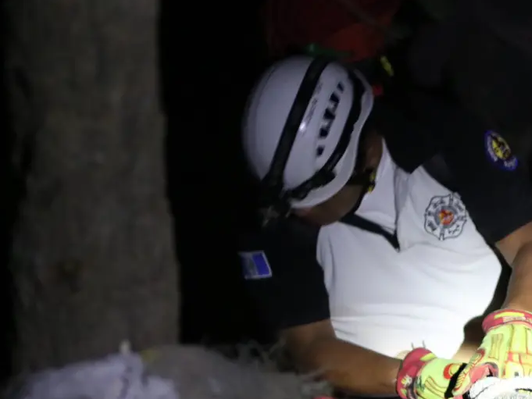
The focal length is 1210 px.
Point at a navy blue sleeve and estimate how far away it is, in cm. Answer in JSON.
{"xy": [483, 171], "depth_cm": 223.8}
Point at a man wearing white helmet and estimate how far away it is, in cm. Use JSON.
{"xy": [392, 247], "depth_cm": 228.8}
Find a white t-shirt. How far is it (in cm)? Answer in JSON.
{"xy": [402, 241], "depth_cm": 226.9}
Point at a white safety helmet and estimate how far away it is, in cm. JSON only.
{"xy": [305, 130], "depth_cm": 212.6}
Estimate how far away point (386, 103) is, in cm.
230.1
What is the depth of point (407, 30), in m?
2.671
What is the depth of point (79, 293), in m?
2.014
